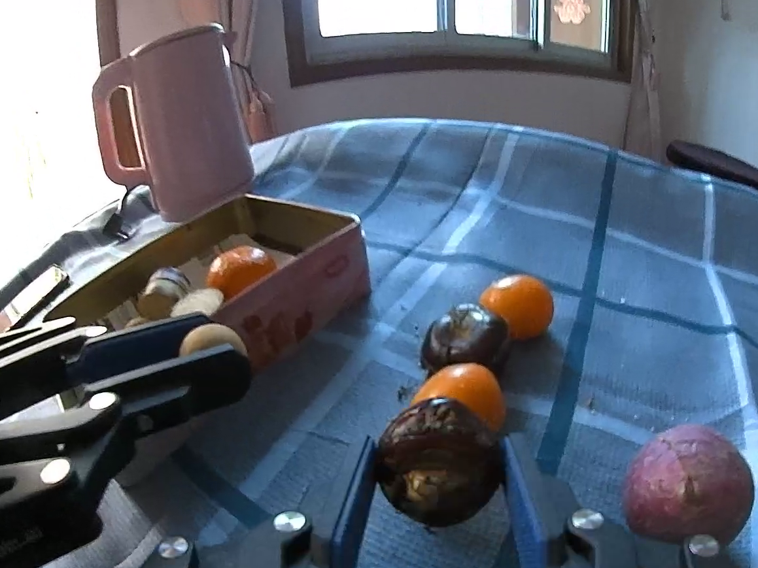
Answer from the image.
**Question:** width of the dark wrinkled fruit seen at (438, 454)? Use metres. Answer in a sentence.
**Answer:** The real width of the dark wrinkled fruit seen at (438, 454) is roughly 0.035 m.

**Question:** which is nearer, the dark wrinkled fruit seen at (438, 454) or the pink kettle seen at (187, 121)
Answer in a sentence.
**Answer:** Of the pink kettle seen at (187, 121) and the dark wrinkled fruit seen at (438, 454), the one nearer the lens is the dark wrinkled fruit.

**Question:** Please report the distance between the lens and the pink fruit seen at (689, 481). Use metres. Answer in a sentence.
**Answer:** From the viewpoint of this photo, the pink fruit seen at (689, 481) is 0.098 m away.

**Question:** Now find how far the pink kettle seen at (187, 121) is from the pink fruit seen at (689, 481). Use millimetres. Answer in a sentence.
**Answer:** The distance from the pink fruit seen at (689, 481) to the pink kettle seen at (187, 121) is 511 mm.

